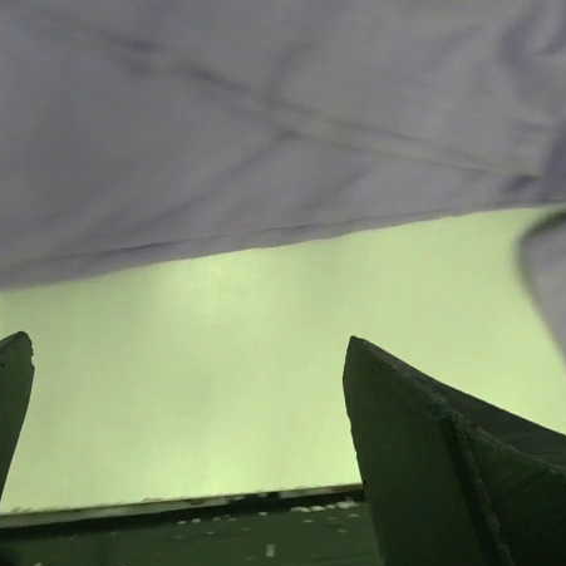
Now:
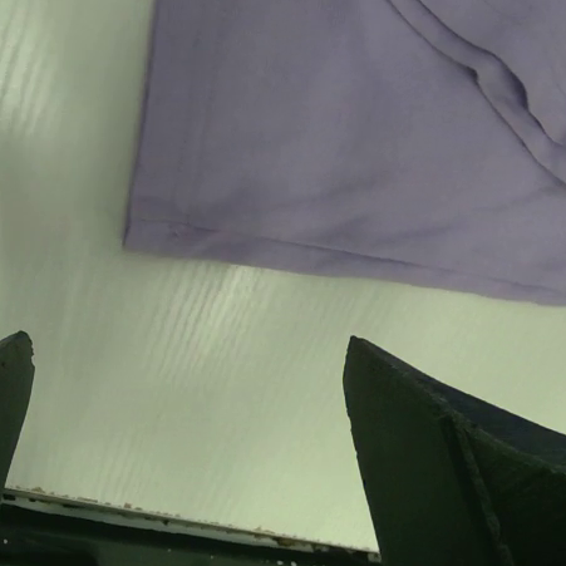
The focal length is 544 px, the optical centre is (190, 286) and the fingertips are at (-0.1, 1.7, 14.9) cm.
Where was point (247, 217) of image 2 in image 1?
[0, 249]
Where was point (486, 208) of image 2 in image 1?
[225, 173]
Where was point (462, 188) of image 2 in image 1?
[192, 163]
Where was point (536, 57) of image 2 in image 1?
[205, 33]
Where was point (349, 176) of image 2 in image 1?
[79, 186]
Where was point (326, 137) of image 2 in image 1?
[42, 160]
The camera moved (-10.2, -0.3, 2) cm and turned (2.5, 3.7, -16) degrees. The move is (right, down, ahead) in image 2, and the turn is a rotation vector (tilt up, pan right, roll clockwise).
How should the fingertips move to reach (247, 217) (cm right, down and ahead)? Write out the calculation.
Match in image 1: (0, 249)
Lens distortion: small
Without the rotation = (0, 249) rotated by (-2.5, -3.7, 16) degrees = (-24, 215)
Shift in x = -24 - 247 = -271 px
Pixels from centre = -24 - 190 = -214 px
Depth = (focal length * move right - pixels from centre * move ahead) / shift = (544 * (-10.2) - (-214) * 2) / (-271) = (-5548.8 - (-428)) / (-271) = -5120.8 / (-271) = 18.9 cm
Right of the camera = (x - centre x) * depth / focal length = (247 - 190) * 18.9 / 544 = 2.0 cm
Down from the camera = (y - centre y) * depth / focal length = (217 - 286) * 18.9 / 544 = -2.4 cm
From the fingertips = (right, down, depth) - fingertips = (2.0, -2.4, 18.9) - (-0.1, 1.7, 14.9) = (2.1, -4.1, 4.0) cm
If I closed now, would that point be between the fingertips? no
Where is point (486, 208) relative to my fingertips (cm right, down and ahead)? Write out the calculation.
Match in image 1: (225, 173)
Lens distortion: small
Without the rotation = (225, 173) rotated by (-2.5, -3.7, 16) degrees = (216, 207)
Shift in x = 216 - 486 = -270 px
Pixels from centre = 216 - 190 = 26 px
Depth = (focal length * move right - pixels from centre * move ahead) / shift = (544 * (-10.2) - 26 * 2) / (-270) = (-5548.8 - 52) / (-270) = -5600.8 / (-270) = 20.7 cm
Right of the camera = (x - centre x) * depth / focal length = (486 - 190) * 20.7 / 544 = 11.3 cm
Down from the camera = (y - centre y) * depth / focal length = (208 - 286) * 20.7 / 544 = -3.0 cm
From the fingertips = (right, down, depth) - fingertips = (11.3, -3.0, 20.7) - (-0.1, 1.7, 14.9) = (11.4, -4.7, 5.8) cm
If I closed now, would that point be between the fingertips? no
